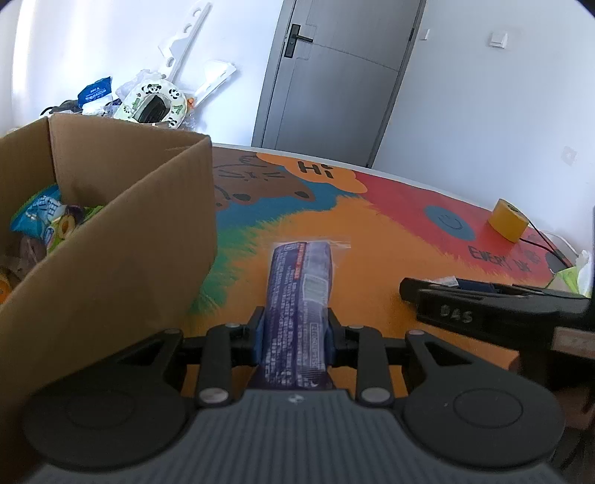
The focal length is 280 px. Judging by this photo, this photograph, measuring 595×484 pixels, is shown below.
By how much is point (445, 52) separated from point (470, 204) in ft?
3.882

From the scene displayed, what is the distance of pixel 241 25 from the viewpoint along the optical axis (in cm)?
120.2

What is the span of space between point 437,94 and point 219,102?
1261mm

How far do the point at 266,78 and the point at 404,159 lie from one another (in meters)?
0.955

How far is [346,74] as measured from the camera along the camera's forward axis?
146.4 centimetres

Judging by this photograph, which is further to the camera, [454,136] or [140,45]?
[140,45]

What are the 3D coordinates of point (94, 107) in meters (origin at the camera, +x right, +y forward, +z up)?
(-1.272, 1.240, 0.892)

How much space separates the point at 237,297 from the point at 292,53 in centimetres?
167.8

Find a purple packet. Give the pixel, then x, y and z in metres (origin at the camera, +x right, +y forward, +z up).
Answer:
[299, 293], at (0.002, 0.139, -0.023)

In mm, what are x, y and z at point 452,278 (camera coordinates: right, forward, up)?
(142, 219, -27)

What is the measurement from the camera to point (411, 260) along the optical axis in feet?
0.857

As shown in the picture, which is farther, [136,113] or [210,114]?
[210,114]

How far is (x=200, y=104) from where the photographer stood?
147.3cm

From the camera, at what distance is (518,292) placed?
6.53 inches

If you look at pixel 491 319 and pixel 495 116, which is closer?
pixel 491 319

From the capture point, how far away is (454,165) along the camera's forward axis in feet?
3.388

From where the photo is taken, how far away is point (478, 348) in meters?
0.185

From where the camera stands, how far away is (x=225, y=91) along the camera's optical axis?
1454 millimetres
